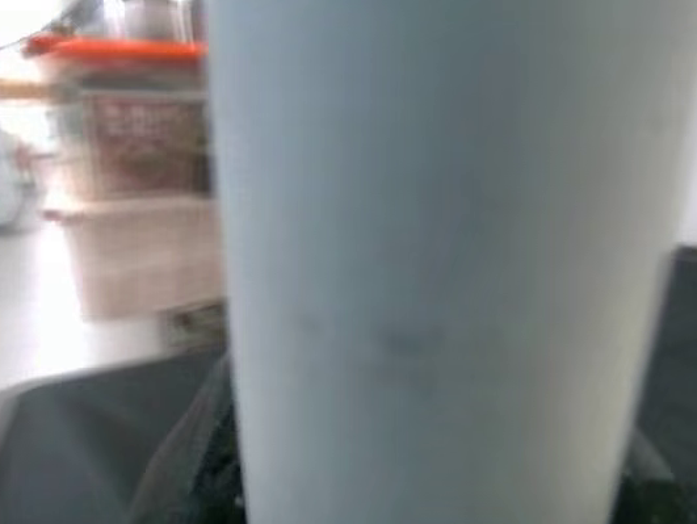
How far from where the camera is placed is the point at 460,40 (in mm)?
43

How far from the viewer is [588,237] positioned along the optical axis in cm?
5.0

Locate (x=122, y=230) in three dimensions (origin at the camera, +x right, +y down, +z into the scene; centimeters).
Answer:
(-36.3, -5.0, 84.6)

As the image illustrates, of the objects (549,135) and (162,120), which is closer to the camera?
(549,135)

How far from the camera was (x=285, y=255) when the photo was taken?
5.3 cm

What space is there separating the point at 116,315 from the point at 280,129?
3.047ft

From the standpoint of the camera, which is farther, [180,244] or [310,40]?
[180,244]

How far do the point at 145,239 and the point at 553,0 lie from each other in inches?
35.22

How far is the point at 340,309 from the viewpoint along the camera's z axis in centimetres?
5.2

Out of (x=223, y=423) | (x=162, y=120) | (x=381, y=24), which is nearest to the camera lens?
(x=381, y=24)

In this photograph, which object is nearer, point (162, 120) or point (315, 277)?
point (315, 277)

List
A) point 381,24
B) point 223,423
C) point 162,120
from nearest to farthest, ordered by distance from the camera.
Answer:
point 381,24 → point 223,423 → point 162,120

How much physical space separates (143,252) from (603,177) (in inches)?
35.36

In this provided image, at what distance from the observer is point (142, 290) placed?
88.8 cm

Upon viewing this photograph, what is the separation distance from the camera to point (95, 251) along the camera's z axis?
0.837 m

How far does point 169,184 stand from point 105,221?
11.8 centimetres

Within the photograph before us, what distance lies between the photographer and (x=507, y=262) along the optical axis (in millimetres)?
49

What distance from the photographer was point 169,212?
0.876 m

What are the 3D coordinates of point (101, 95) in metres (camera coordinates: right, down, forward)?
(-0.376, -0.253, 0.805)

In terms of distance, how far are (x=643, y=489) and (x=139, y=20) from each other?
3.018 feet

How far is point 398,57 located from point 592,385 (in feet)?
0.128

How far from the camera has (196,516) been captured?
5.7 cm

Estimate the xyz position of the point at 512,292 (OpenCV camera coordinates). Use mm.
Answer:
(15, 3, 50)
